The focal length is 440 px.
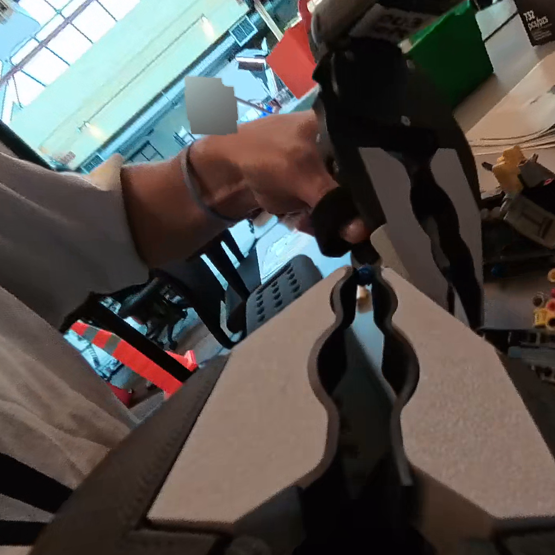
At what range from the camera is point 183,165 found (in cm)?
37.3

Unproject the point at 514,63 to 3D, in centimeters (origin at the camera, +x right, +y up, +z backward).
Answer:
(32.9, 29.2, -57.8)

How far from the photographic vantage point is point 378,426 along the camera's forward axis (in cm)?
22.3

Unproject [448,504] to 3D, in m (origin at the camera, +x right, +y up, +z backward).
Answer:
(0.026, -0.035, -0.060)

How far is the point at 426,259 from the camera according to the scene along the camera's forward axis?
0.674 feet

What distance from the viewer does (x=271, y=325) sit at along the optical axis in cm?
10.7

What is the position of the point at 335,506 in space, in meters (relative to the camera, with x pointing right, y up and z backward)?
(0.029, -0.109, -0.198)

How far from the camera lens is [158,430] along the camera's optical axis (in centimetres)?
8.2

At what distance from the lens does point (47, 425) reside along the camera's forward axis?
1.021 feet

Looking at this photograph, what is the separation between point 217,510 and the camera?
0.215ft

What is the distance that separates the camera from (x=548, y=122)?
0.37m

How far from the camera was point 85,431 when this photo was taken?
0.33 metres
